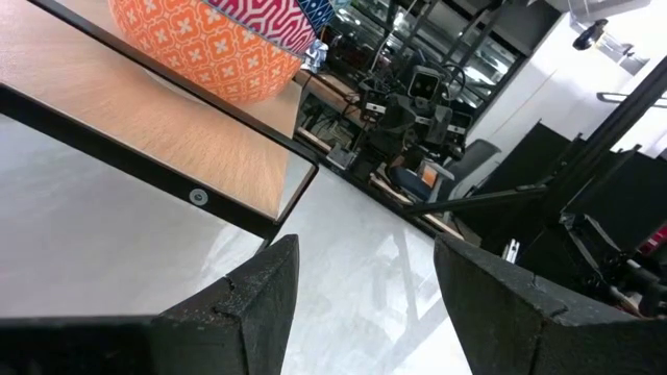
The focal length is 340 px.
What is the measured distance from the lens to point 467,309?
0.085 m

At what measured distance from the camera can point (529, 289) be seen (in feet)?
0.223

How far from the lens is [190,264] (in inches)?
11.45

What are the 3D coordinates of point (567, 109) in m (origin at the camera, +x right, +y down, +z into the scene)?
(3.184, -1.121, 4.609)

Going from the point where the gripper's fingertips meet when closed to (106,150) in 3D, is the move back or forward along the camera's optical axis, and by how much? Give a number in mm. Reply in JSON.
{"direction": "forward", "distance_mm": 28}

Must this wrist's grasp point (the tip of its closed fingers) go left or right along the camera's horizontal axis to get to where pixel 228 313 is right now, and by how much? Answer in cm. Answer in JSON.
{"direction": "left", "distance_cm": 2.9}

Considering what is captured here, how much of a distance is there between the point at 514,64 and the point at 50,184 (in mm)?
5606

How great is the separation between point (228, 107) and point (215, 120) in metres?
0.048

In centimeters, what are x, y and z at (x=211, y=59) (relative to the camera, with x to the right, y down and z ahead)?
(-6.7, -7.0, 18.0)

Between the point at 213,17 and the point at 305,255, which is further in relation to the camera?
the point at 305,255

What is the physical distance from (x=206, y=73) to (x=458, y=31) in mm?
5342

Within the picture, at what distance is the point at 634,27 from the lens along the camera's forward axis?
13.969ft

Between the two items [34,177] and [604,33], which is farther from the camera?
[604,33]

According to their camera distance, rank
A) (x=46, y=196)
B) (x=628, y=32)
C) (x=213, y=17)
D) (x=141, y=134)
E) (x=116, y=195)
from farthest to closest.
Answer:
1. (x=628, y=32)
2. (x=116, y=195)
3. (x=46, y=196)
4. (x=213, y=17)
5. (x=141, y=134)

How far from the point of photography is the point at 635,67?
14.192 feet

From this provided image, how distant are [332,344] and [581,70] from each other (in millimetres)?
5667

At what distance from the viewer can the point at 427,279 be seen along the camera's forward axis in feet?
1.881

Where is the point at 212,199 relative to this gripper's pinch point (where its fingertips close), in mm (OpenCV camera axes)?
(-65, -15, 40)

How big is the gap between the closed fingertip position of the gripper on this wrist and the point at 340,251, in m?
0.369

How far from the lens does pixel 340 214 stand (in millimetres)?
586

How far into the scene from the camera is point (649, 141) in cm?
403.1

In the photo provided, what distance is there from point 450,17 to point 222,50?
211.89 inches

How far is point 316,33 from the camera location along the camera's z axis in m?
0.218

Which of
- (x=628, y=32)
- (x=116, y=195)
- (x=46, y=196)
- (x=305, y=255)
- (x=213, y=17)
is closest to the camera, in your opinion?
(x=213, y=17)

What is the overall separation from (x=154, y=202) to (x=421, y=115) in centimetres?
44.2

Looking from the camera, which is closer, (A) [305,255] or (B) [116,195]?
(B) [116,195]

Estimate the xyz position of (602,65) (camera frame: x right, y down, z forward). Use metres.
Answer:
(3.562, -1.686, 4.464)
